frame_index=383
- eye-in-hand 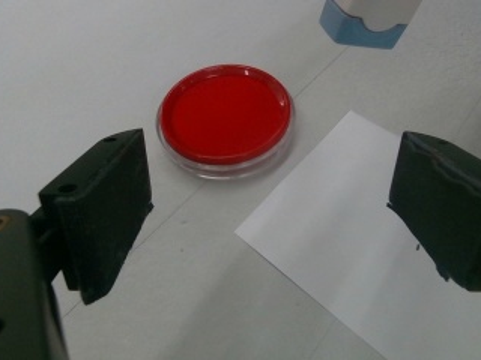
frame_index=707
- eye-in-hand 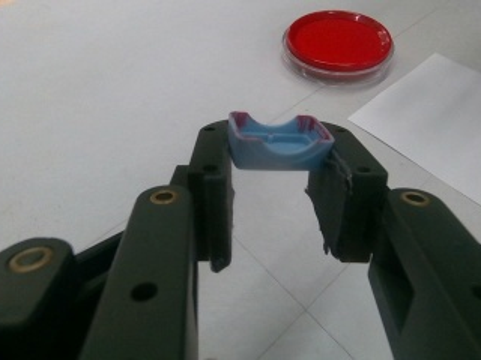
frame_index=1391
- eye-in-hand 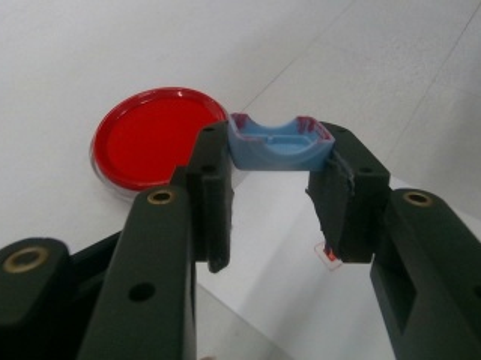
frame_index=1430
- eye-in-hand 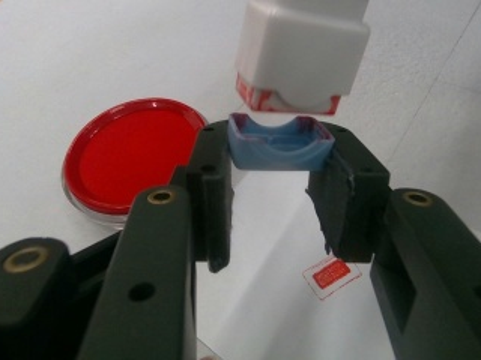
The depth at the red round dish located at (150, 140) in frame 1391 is 18.5 cm.
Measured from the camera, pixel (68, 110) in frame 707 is 22.4 cm away.
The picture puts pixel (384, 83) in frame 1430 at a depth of 20.3 cm.
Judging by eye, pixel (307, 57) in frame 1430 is 7.9 cm from the camera.
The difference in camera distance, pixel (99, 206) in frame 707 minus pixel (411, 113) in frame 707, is -3.0 cm.
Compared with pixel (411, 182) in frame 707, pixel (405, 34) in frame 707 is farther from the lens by 8.5 cm.
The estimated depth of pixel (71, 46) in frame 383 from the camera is 25.6 cm.
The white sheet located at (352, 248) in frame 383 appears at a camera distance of 15.4 cm.
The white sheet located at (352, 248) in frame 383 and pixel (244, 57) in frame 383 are 15.4 cm apart.
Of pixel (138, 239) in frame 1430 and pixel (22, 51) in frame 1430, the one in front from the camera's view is pixel (138, 239) in frame 1430.
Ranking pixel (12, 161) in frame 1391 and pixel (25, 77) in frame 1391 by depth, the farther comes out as pixel (25, 77) in frame 1391.
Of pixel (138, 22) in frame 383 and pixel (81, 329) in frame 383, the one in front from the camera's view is pixel (81, 329) in frame 383.
